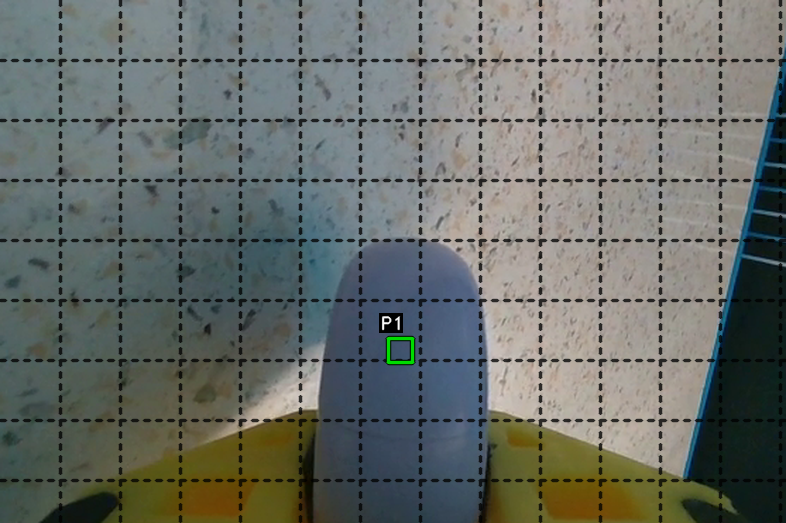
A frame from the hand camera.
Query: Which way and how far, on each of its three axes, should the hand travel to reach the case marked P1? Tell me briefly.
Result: Roughly 0.000m to the right, 0.030m up and 0.014m back.
